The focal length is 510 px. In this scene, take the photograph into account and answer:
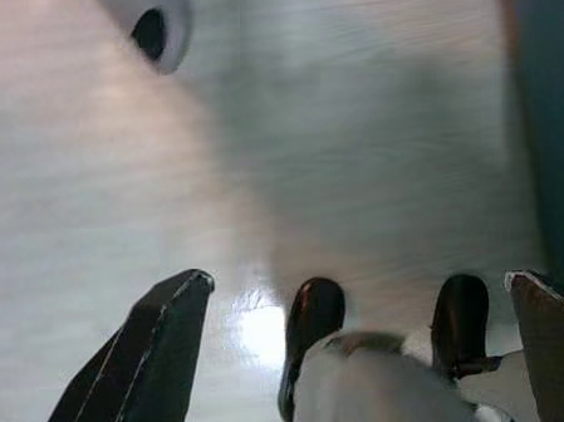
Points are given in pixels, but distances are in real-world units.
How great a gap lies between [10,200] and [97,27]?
0.791 feet

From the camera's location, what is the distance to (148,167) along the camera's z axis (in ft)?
2.18

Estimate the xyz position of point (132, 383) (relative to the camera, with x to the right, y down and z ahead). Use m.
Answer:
(-0.022, 0.025, 0.075)

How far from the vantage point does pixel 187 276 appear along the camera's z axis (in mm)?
104

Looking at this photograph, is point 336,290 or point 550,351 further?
point 336,290

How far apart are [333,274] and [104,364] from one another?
0.60m

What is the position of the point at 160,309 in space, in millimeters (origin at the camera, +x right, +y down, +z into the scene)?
(-21, 17, 89)

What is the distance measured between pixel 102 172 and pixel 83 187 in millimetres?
30

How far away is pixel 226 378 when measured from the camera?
65.1 centimetres

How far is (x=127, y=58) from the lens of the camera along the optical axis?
2.159ft

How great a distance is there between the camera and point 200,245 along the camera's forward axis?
2.187 feet

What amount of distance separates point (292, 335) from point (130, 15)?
423 mm

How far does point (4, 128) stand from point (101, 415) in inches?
26.86

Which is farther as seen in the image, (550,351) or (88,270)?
(88,270)

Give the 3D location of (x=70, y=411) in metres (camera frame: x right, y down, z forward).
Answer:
(-0.029, 0.028, 0.073)

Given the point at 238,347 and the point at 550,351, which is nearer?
the point at 550,351

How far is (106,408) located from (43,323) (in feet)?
2.15

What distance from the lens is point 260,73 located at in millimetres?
664

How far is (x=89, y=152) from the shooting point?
0.66 metres

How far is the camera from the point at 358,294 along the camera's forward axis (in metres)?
0.67

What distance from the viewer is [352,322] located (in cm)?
66.6
